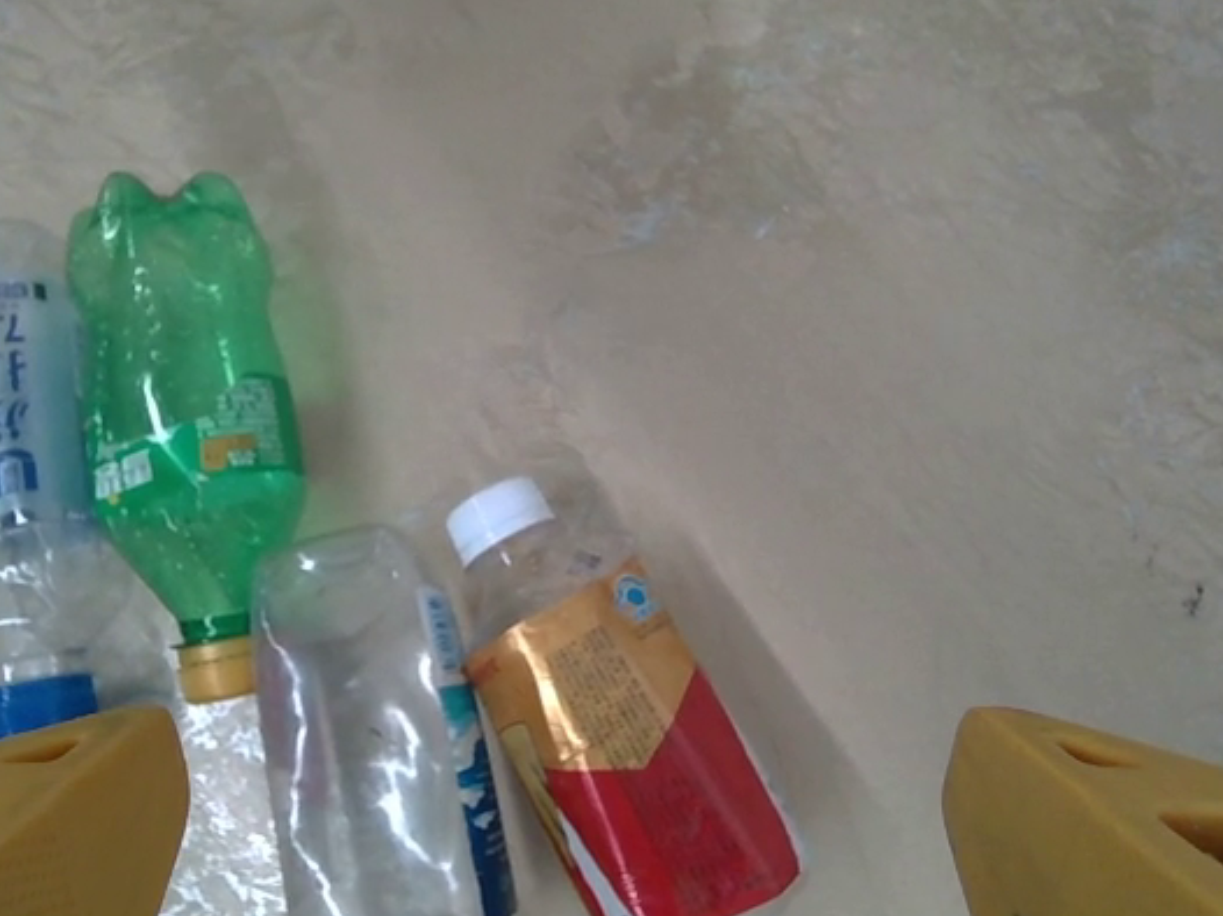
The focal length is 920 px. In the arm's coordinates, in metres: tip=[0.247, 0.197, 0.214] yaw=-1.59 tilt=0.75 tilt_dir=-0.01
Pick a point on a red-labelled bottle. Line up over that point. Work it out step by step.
Red-labelled bottle: pixel (633, 775)
Where the gripper would land: (572, 714)
Error right in the image ≈ 0.015 m
Error up in the image ≈ -0.014 m
Image right, in the arm's axes = (cos(yaw), sin(yaw)) = (cos(-1.59), sin(-1.59)) = (-0.019, -1.000)
Image up, in the arm's axes = (-sin(yaw), cos(yaw)) = (1.000, -0.019)
Move = error right × image right + error up × image up = 0.015 × (-0.019, -1.000) + (-0.014) × (1.000, -0.019) = (-0.014, -0.015) m
Goal = tip + move = (0.247, 0.197) + (-0.014, -0.015) = (0.233, 0.182) m
Distance to move = √((-0.014)² + (-0.015)²) = 0.021 m
Lined up before the move (within 0.02 m)? 0.021 ≥ 0.02, so no
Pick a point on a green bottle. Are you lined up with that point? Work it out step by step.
Green bottle: pixel (180, 391)
Where the gripper would land: (572, 714)
Error right in the image ≈ -0.115 m
Error up in the image ≈ 0.089 m
Image right, in the arm's axes = (cos(yaw), sin(yaw)) = (cos(-1.59), sin(-1.59)) = (-0.019, -1.000)
Image up, in the arm's axes = (-sin(yaw), cos(yaw)) = (1.000, -0.019)
Move = error right × image right + error up × image up = -0.115 × (-0.019, -1.000) + 0.089 × (1.000, -0.019) = (0.091, 0.113) m
Goal = tip + move = (0.247, 0.197) + (0.091, 0.113) = (0.338, 0.310) m
Distance to move = √(0.091² + 0.113²) = 0.145 m
Lined up (within 0.02 m)? 0.145 ≥ 0.02, so no
